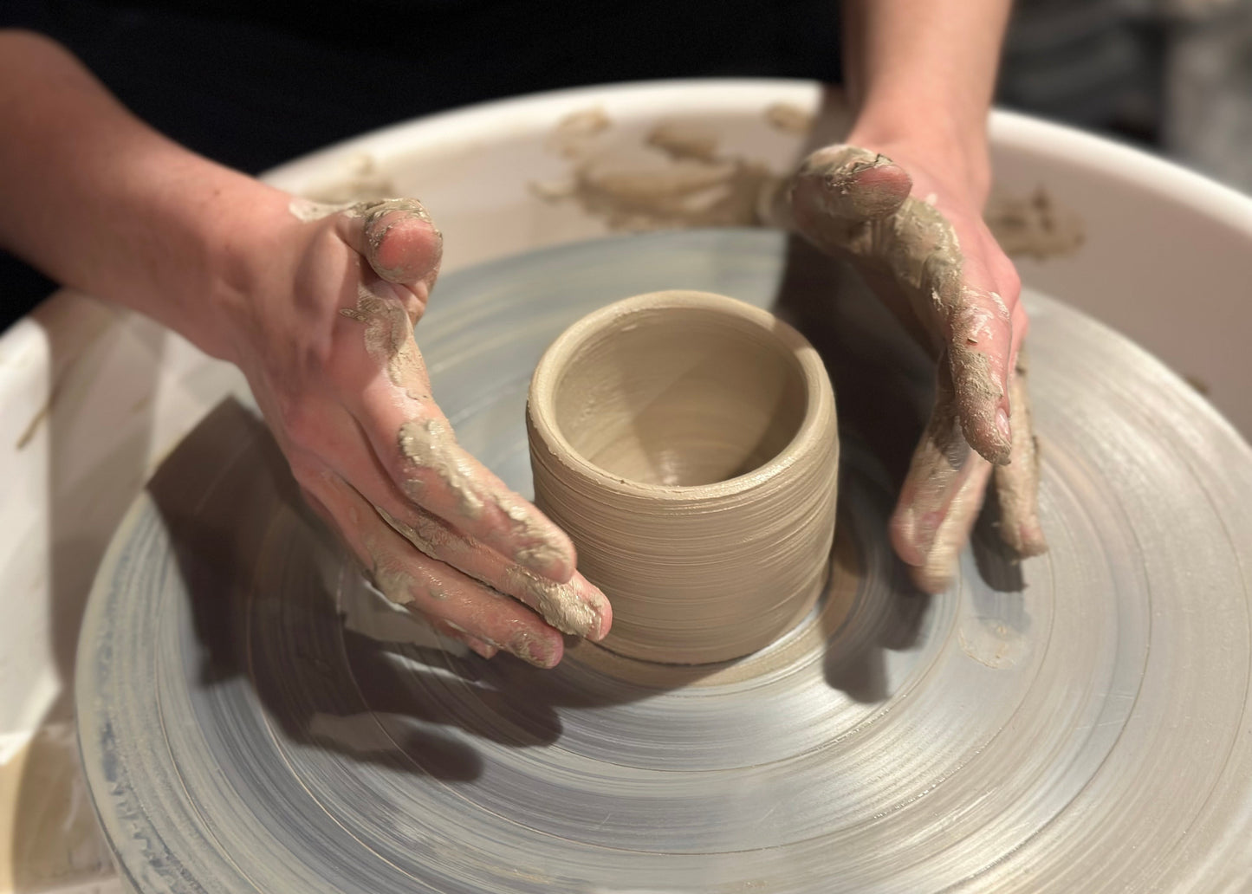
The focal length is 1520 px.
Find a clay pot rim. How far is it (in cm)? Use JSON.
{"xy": [683, 302], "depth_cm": 47.3}
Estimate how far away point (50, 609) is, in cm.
55.3
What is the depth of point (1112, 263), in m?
0.614
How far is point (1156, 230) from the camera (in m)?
0.591
